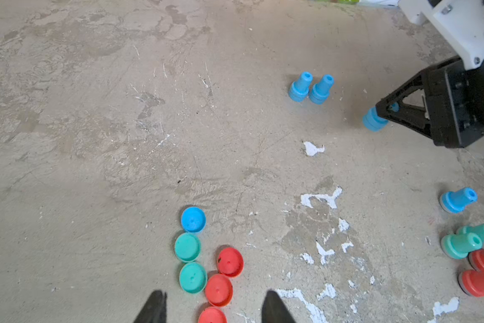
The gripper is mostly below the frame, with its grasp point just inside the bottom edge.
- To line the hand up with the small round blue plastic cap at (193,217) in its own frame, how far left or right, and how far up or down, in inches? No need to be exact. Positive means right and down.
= (-1, 4)
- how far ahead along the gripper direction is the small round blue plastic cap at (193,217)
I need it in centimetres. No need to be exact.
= 17
